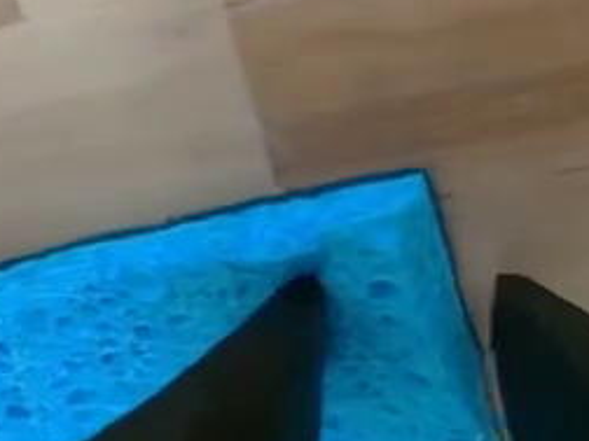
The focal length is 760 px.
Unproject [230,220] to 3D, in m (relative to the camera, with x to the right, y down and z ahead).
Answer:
(-0.008, 0.000, 0.099)

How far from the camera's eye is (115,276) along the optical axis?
3.88 inches

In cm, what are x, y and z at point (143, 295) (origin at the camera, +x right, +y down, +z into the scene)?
(-1.9, 0.9, 9.9)

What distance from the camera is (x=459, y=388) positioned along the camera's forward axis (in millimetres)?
99

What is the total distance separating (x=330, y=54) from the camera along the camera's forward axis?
0.096m

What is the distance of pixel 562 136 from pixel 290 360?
45 millimetres

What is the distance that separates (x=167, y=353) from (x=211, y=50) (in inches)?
1.59

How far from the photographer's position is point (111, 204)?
11.3cm

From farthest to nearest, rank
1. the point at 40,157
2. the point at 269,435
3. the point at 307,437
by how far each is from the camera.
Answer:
1. the point at 40,157
2. the point at 307,437
3. the point at 269,435

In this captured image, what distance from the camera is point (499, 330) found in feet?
0.334

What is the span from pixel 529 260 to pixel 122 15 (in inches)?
2.52

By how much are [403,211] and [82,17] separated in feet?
0.162

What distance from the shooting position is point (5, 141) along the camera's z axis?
11.2cm

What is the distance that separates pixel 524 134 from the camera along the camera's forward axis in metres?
0.095

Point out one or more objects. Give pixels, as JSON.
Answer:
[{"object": "blue sponge", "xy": [141, 376]}]

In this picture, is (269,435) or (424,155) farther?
(424,155)

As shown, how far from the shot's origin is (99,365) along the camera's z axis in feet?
0.341
